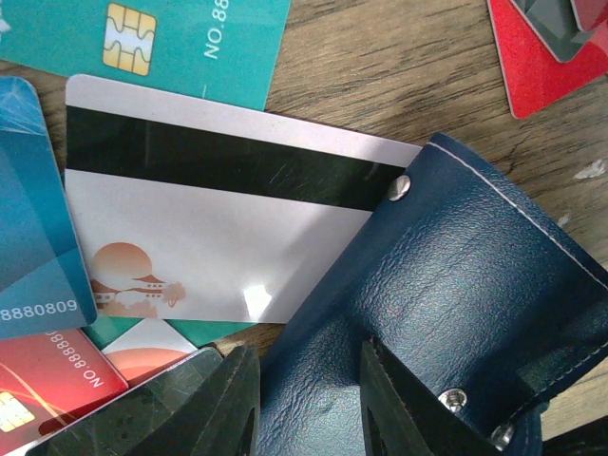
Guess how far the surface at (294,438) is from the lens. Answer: The range from the camera to the surface at (294,438) is 9.7 cm.
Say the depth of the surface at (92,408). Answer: The camera sees the surface at (92,408) at a depth of 9.8 cm.
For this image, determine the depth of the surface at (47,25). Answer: In camera coordinates, the surface at (47,25) has a depth of 6.6 cm.
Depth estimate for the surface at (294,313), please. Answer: Measured from the camera, the surface at (294,313) is 10.3 cm away.
